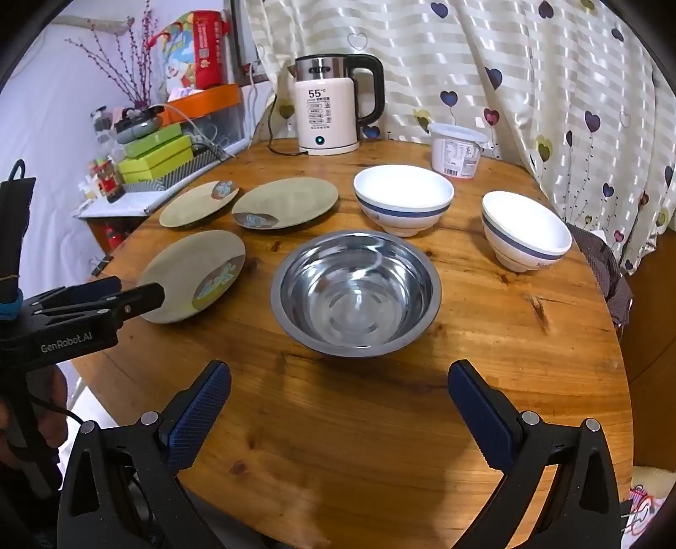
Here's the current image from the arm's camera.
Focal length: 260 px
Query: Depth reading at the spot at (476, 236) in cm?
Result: 28.9 centimeters.
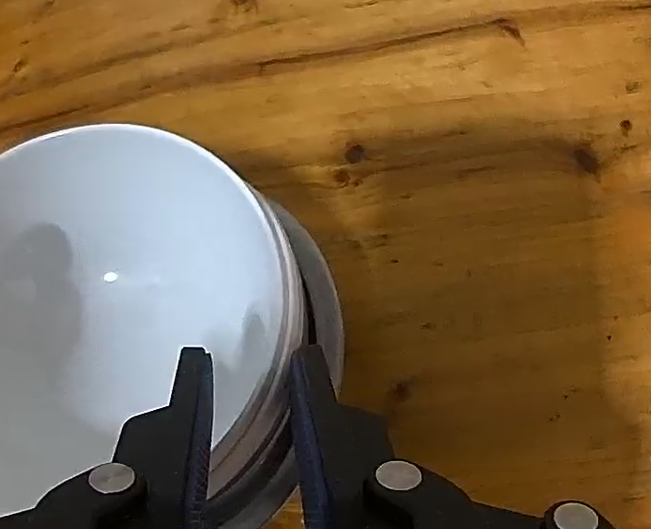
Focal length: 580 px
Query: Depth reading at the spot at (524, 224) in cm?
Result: 19.1 centimeters.
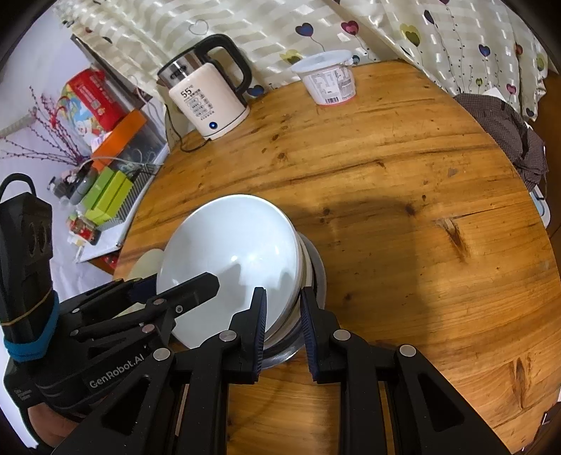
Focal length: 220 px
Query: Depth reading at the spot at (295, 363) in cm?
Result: 16.0 centimeters.
